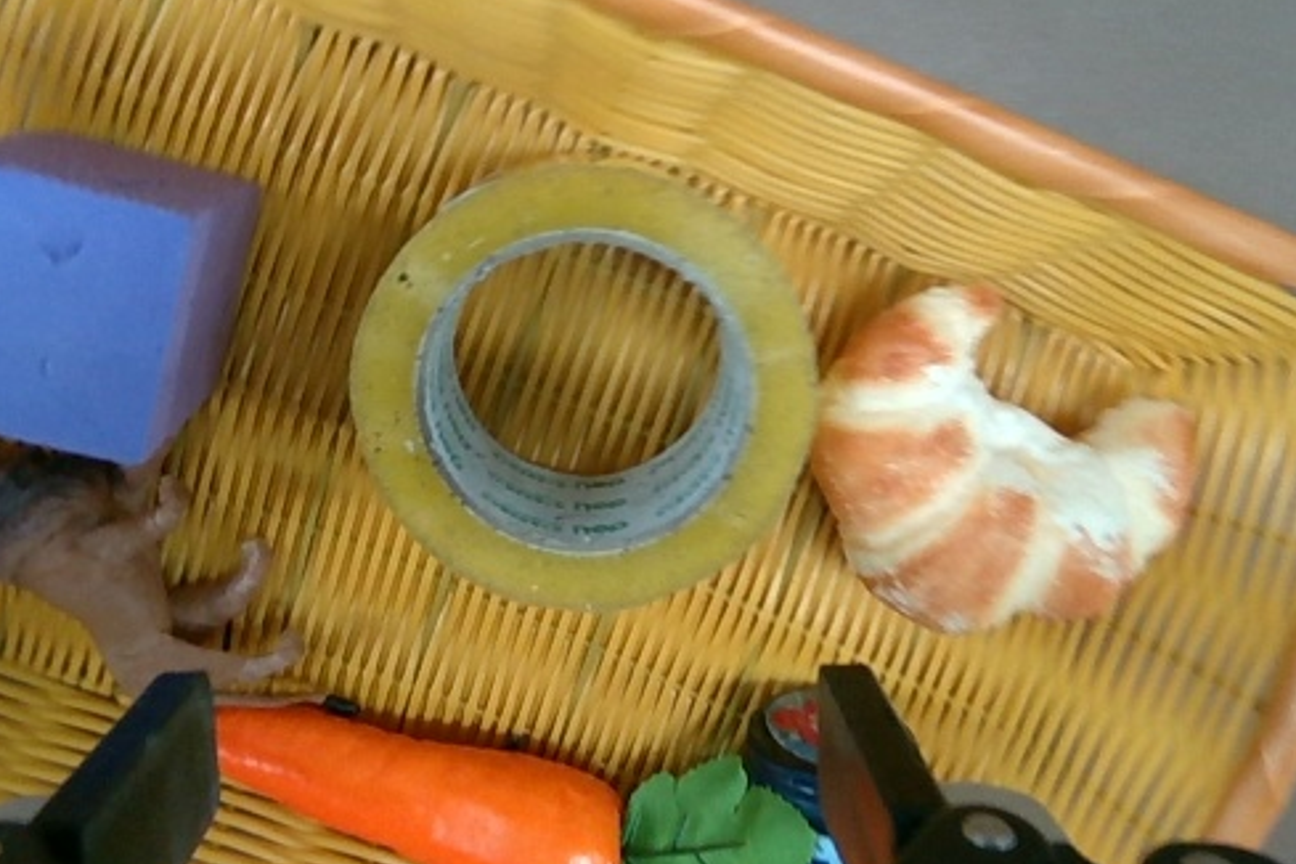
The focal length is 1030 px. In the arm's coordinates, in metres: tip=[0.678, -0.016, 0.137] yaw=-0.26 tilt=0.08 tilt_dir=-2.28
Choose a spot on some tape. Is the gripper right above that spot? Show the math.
Tape: at (587, 388)
Spot straight below the gripper: (560, 427)
Error right in the picture ≈ 0.008 m
Error up in the picture ≈ 0.012 m
Picture right, in the arm's axes = (cos(yaw), sin(yaw)) = (cos(-0.26), sin(-0.26)) = (0.966, -0.257)
Picture up, in the arm's axes = (-sin(yaw), cos(yaw)) = (0.257, 0.966)
Move = error right × picture right + error up × picture up = 0.008 × (0.966, -0.257) + 0.012 × (0.257, 0.966) = (0.011, 0.010) m
Target = tip + move = (0.678, -0.016) + (0.011, 0.010) = (0.689, -0.006) m
Length of the move = √(0.011² + 0.010²) = 0.015 m
Lined up (within 0.02 m)? 0.015 < 0.02, so yes
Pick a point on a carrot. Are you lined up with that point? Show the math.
Carrot: at (425, 801)
Spot straight below the gripper: (560, 427)
Error right in the picture ≈ -0.038 m
Error up in the picture ≈ -0.101 m
Picture right, in the arm's axes = (cos(yaw), sin(yaw)) = (cos(-0.26), sin(-0.26)) = (0.966, -0.257)
Picture up, in the arm's axes = (-sin(yaw), cos(yaw)) = (0.257, 0.966)
Move = error right × picture right + error up × picture up = -0.038 × (0.966, -0.257) + (-0.101) × (0.257, 0.966) = (-0.063, -0.088) m
Target = tip + move = (0.678, -0.016) + (-0.063, -0.088) = (0.615, -0.104) m
Length of the move = √((-0.063)² + (-0.088)²) = 0.108 m
Lined up (within 0.02 m)? 0.108 ≥ 0.02, so no
